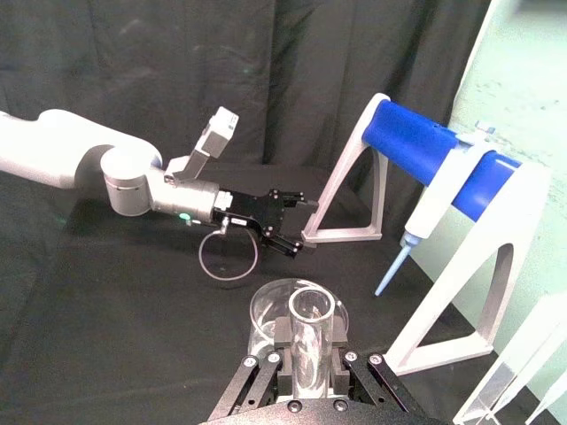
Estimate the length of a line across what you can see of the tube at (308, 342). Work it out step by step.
True size: about 1.9 cm
Edge pixels: (291, 342), (331, 342)
Apparent size = 331 - 291 = 40 px
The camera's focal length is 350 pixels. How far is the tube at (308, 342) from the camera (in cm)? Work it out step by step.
Depth = focal length * true size / apparent size = 350 * 1.9 / 40 = 16.6 cm
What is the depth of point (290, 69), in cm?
85.3
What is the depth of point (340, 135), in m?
0.97
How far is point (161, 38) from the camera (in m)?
0.75
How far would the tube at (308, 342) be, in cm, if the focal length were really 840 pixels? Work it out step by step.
Depth = focal length * true size / apparent size = 840 * 1.9 / 40 = 39.9 cm
